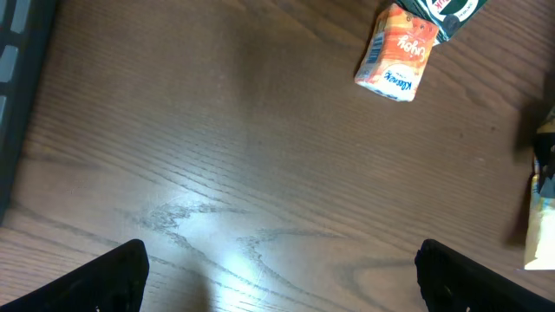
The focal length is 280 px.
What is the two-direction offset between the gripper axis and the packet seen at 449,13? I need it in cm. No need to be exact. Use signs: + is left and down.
[-16, -8]
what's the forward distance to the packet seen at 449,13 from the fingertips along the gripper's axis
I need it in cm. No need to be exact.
22
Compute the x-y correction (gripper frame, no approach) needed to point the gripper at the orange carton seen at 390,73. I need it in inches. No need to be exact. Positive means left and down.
[-4, -1]
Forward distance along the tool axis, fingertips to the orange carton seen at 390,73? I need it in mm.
188
